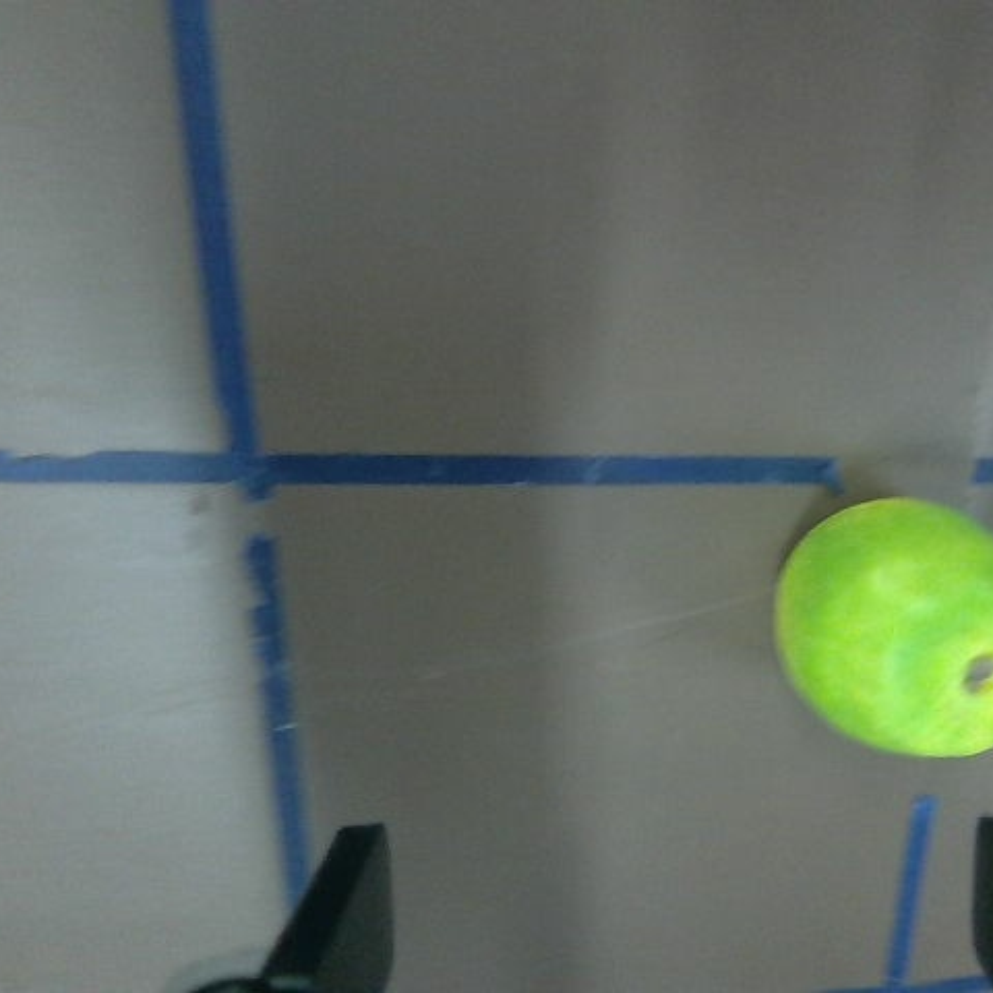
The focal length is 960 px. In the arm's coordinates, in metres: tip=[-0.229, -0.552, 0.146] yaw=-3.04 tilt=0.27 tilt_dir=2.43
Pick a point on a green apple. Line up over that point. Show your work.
Green apple: at (915, 629)
Going straight down, the gripper lands at: (548, 533)
Error right in the picture ≈ 0.096 m
Error up in the picture ≈ -0.017 m
Picture right, in the arm's axes = (cos(yaw), sin(yaw)) = (cos(-3.04), sin(-3.04)) = (-0.995, -0.101)
Picture up, in the arm's axes = (-sin(yaw), cos(yaw)) = (0.101, -0.995)
Move = error right × picture right + error up × picture up = 0.096 × (-0.995, -0.101) + (-0.017) × (0.101, -0.995) = (-0.097, 0.007) m
New position = tip + move = (-0.229, -0.552) + (-0.097, 0.007) = (-0.326, -0.545) m
Length of the move = √((-0.097)² + 0.007²) = 0.097 m
Already lined up (within 0.02 m)? 0.097 ≥ 0.02, so no
